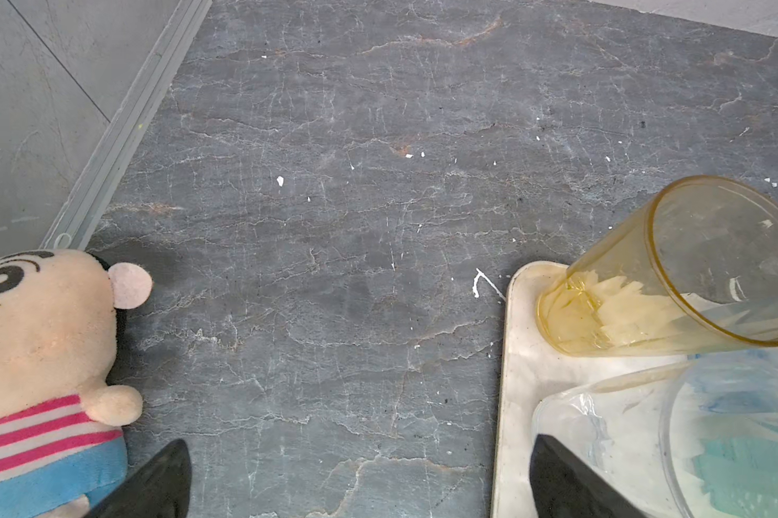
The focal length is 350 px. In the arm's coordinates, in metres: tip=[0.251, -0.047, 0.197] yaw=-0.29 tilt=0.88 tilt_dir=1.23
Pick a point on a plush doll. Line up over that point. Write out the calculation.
Plush doll: pixel (8, 356)
Where the gripper would land: (350, 440)
Offset right in the picture: about -0.194 m
Offset up in the picture: about 0.044 m
Picture right, in the arm's axes = (cos(yaw), sin(yaw)) = (cos(-0.29), sin(-0.29)) = (0.958, -0.286)
Picture up, in the arm's axes = (-sin(yaw), cos(yaw)) = (0.286, 0.958)
Move = offset right * picture right + offset up * picture up = -0.194 * (0.958, -0.286) + 0.044 * (0.286, 0.958) = (-0.173, 0.098) m
New position = tip + move = (0.251, -0.047) + (-0.173, 0.098) = (0.078, 0.051) m
Length of the move = sqrt((-0.173)^2 + 0.098^2) = 0.199 m
Already lined up (within 0.02 m)? 0.199 >= 0.02, so no
